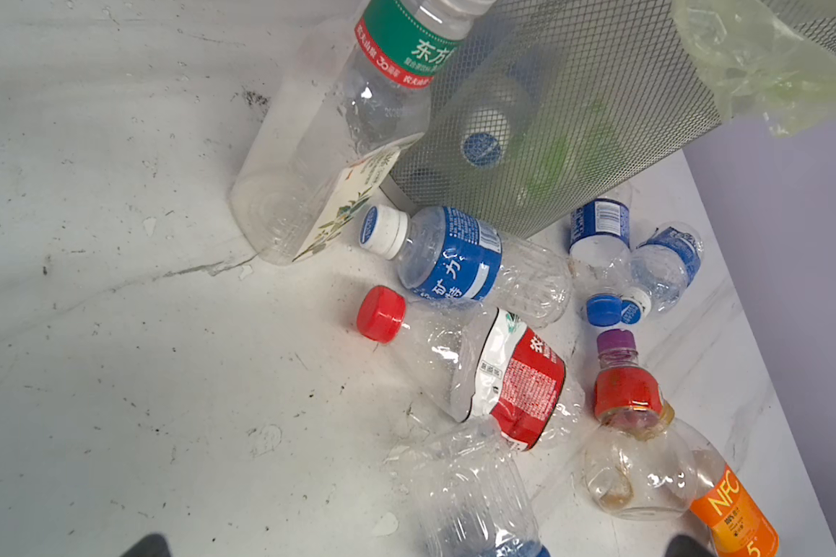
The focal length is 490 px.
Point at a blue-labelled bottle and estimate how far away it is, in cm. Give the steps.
Location: (457, 262)
Endpoints: (456, 300), (477, 219)
Apparent span = √((477 − 456)² + (300 − 219)²) = 84 px
Real span ≈ 5.4 cm
Depth = focal length × real span / apparent span = 490 × 5.4 / 84 = 31.5 cm
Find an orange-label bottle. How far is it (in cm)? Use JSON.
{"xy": [741, 530], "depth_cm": 40.3}
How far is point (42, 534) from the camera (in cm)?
20.2
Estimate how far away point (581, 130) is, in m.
0.284
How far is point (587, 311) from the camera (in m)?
0.458
